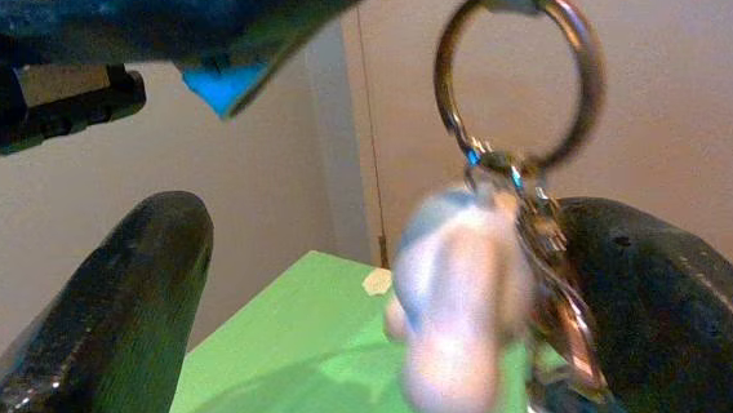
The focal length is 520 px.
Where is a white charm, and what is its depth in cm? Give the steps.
Pixel: (463, 280)
Endpoints: (394, 286), (526, 319)
Size in the image = √((526 − 394)² + (319 − 286)²) = 136 px
True size ≈ 2.3 cm
Depth = focal length × true size ÷ size in the image = 520 × 2.3 ÷ 136 = 8.8 cm
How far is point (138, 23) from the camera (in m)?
0.063
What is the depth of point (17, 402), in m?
0.055
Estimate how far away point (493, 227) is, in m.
0.094
